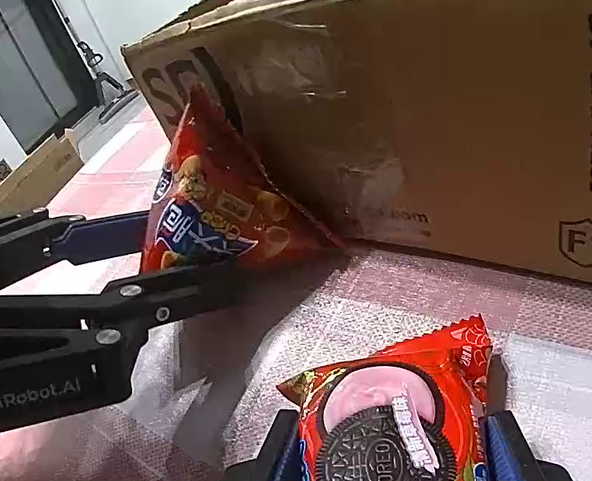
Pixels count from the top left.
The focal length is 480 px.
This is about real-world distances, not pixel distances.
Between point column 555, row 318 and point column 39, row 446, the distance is 23.7cm.
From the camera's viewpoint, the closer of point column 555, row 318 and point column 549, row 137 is point column 549, row 137.
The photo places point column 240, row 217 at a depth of 16.8cm.
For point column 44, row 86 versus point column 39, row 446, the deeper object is point column 44, row 86.
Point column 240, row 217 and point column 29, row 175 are 162.8cm apart.
